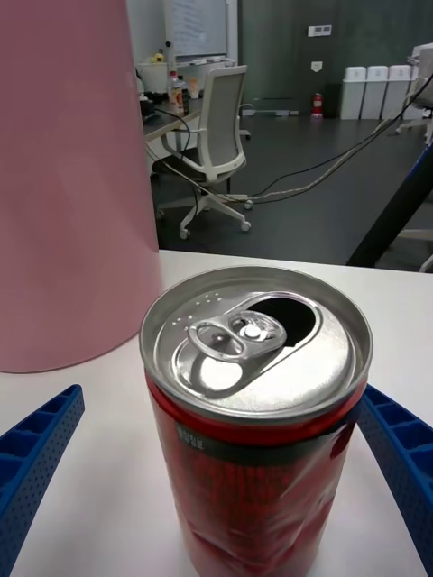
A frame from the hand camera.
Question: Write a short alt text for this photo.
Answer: An opened red drink can on a white table in an office.

Question: Of the can located at <262, 424> and the pink bin located at <72, 181>, which sits deeper in the scene? Answer in a sentence.
Answer: In this photo, of the can located at <262, 424> and the pink bin located at <72, 181>, the more distant one is the pink bin.

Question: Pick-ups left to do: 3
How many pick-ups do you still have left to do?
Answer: I have 3 pick-ups left to do.

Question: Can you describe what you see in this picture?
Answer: An opened red drink can stands on a white table between blue gripper fingers, next to a large pink cylindrical object, with an office chair and a desk in the background.

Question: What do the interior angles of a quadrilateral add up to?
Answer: 360 degrees

